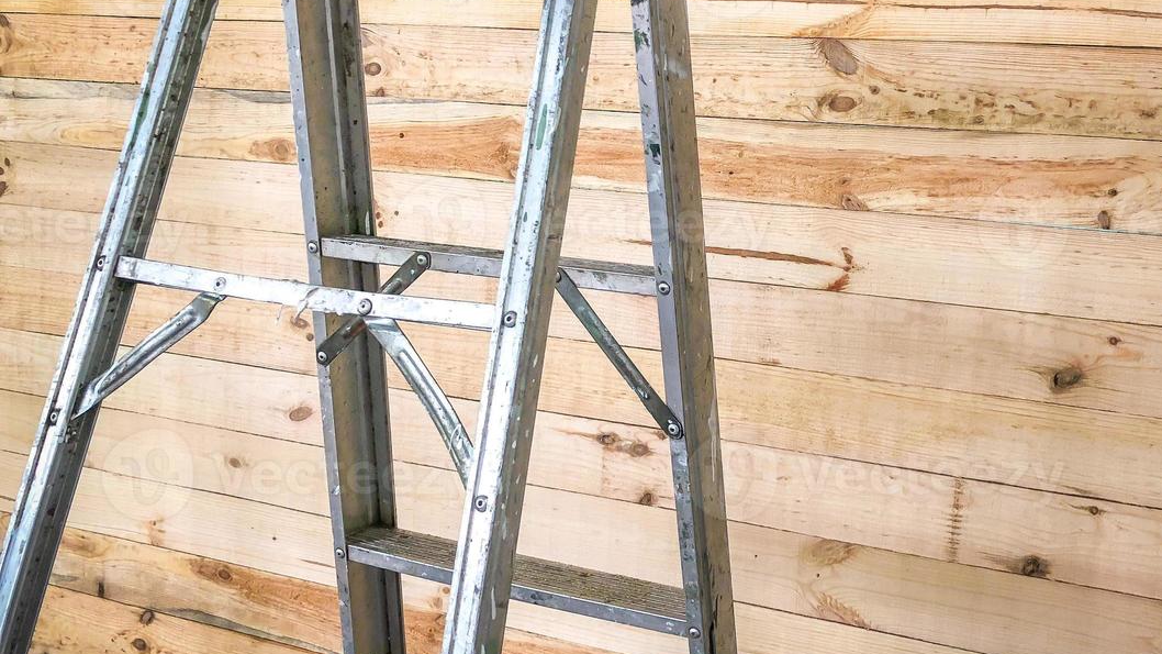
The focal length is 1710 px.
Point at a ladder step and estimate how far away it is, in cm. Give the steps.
Position in the image: (533, 582)
Edges: (349, 542), (685, 613)
Span in the image = sqrt((685 - 349)^2 + (613 - 542)^2) = 343 px
Real span: about 29.7 cm
Distance = focal length * real span / span in the image = 1710 * 29.7 / 343 = 148.1 cm
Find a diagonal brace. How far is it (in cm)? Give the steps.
Position in the image: (617, 356)
Edges: (559, 270), (678, 436)
Span in the image = sqrt((678 - 559)^2 + (436 - 270)^2) = 204 px
Real span: about 17.3 cm
Distance = focal length * real span / span in the image = 1710 * 17.3 / 204 = 145.0 cm
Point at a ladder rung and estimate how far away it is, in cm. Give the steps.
Position in the image: (308, 296)
Edges: (115, 270), (491, 319)
Span in the image = sqrt((491 - 115)^2 + (319 - 270)^2) = 379 px
Real span: about 29.0 cm
Distance = focal length * real span / span in the image = 1710 * 29.0 / 379 = 130.8 cm
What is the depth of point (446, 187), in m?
1.906
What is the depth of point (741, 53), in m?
1.770
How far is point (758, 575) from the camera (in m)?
1.849
